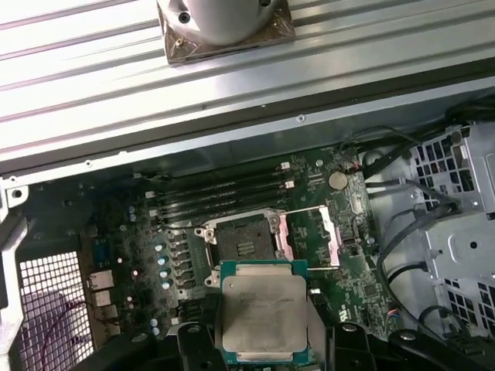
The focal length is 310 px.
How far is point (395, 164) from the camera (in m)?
0.356
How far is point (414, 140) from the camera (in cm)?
32.6
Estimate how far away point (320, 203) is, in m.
0.337
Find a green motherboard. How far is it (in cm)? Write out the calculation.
Location: (158, 254)
Edges: (112, 276), (377, 239)
Size in pixels = sqrt((377 - 112)^2 + (276 - 239)^2) = 268 px
Physical size: about 28.4 cm
Depth = focal length * physical size / size in pixels = 310 * 28.4 / 268 = 32.9 cm
